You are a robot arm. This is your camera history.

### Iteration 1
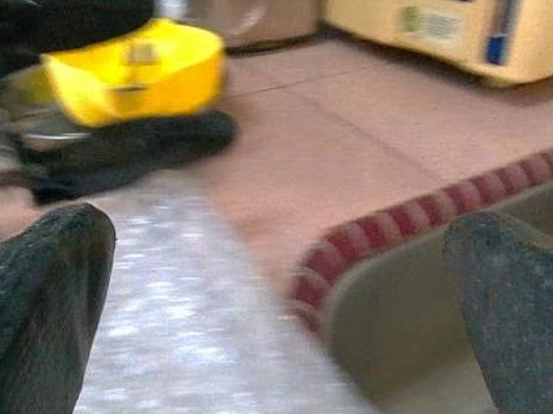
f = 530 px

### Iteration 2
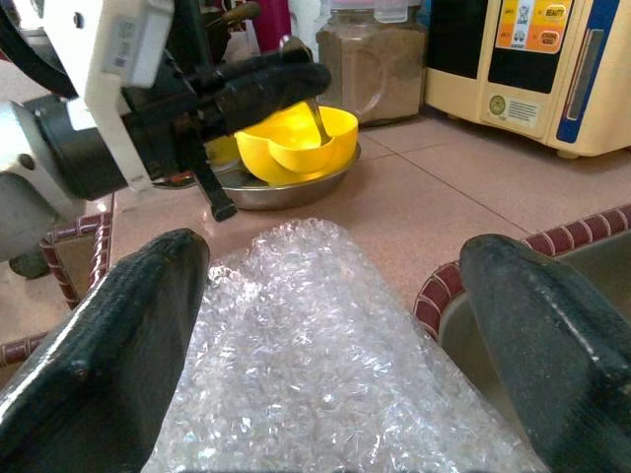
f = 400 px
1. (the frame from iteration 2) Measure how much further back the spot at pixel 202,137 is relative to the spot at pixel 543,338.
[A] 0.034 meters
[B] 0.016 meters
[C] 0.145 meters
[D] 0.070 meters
C
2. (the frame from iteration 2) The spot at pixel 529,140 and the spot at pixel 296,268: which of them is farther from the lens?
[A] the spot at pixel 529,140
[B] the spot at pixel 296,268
A
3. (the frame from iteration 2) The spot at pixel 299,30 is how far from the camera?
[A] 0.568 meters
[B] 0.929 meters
A
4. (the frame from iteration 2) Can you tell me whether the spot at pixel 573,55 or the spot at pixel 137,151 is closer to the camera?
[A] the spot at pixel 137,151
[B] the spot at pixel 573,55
A
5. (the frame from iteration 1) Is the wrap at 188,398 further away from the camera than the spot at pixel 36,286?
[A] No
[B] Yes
B
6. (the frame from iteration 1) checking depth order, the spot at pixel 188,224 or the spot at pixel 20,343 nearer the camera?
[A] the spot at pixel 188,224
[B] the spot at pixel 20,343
B
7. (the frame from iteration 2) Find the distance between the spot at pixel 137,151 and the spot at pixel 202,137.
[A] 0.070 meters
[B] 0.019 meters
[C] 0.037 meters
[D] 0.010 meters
C
